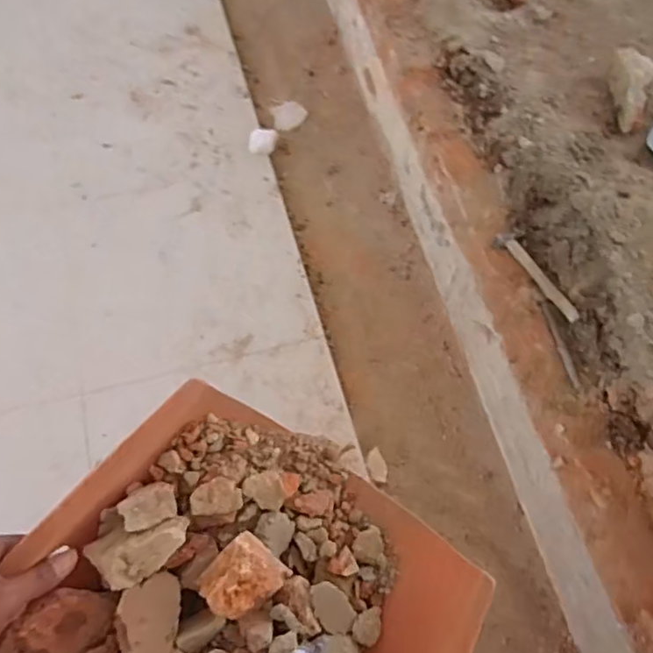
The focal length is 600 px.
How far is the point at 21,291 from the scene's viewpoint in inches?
64.64

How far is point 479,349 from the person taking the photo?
1409 millimetres

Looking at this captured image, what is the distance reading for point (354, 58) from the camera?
1.941 m

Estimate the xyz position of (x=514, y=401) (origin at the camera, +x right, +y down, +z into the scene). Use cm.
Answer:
(41.2, 16.5, 127.7)

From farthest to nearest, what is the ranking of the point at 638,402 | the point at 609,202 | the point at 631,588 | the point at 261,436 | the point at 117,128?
the point at 117,128
the point at 609,202
the point at 638,402
the point at 631,588
the point at 261,436

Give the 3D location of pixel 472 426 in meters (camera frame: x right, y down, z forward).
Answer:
(0.361, 0.248, 1.442)

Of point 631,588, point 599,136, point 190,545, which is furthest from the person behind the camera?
point 599,136

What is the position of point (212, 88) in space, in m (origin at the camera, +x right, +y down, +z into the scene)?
(-0.349, -0.746, 1.977)

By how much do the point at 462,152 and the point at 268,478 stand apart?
1215 millimetres

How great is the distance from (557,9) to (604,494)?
1.443m

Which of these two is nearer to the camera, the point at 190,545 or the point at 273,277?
the point at 190,545

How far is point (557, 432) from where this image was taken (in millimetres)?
1181

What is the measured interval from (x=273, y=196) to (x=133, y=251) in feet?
1.364

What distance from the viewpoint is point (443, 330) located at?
5.158 ft

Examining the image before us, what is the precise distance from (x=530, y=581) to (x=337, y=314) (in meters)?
0.799

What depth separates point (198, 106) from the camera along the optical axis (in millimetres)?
1946

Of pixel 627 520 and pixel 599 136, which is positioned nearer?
pixel 627 520

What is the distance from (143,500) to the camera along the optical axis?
0.497 m

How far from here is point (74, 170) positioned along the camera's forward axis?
1837mm

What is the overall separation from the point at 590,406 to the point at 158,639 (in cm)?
96.8

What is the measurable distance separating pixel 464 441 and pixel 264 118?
1178 mm

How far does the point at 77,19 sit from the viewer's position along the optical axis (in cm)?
207.1
